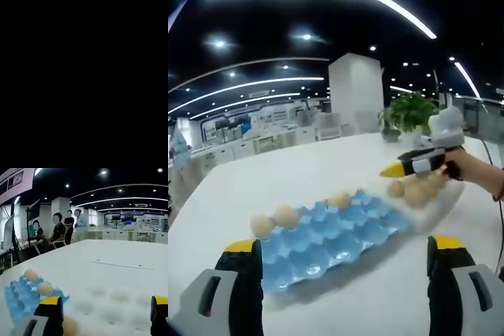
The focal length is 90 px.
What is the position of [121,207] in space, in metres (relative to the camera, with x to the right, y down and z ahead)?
(2.231, -2.919, 4.983)

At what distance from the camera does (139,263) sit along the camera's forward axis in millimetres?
344

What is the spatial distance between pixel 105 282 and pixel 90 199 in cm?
575.6

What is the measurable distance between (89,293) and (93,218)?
615.9cm

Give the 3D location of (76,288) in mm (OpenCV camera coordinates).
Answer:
(-25, 105, 255)

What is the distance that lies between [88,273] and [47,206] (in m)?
5.52

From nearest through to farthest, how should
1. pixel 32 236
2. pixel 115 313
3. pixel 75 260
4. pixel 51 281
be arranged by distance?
pixel 115 313 → pixel 51 281 → pixel 75 260 → pixel 32 236

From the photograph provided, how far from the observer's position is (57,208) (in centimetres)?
399.3

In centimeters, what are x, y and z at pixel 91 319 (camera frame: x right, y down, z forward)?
(0.6, 12.6, 13.8)

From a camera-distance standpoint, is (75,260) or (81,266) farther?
(75,260)

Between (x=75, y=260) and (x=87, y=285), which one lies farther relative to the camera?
(x=75, y=260)

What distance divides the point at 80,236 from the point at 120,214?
12.330 ft

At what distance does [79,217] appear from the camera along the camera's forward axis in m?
2.99

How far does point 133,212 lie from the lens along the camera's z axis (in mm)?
4813

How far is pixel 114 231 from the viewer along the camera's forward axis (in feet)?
8.31

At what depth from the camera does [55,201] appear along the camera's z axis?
3957 mm

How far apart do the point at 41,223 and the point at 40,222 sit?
0.07 metres

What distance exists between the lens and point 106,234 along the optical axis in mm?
2677

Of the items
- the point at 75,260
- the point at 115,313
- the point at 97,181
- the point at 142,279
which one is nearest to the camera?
the point at 115,313

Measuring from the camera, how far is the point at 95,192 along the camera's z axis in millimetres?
4062

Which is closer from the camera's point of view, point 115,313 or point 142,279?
point 115,313

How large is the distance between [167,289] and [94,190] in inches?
187.68

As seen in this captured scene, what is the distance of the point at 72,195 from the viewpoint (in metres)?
4.24
